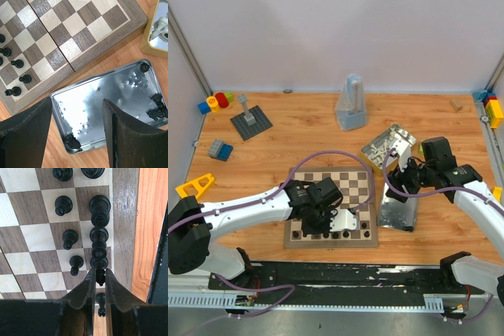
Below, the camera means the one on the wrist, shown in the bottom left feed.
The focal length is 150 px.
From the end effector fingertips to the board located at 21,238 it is 8.9cm.
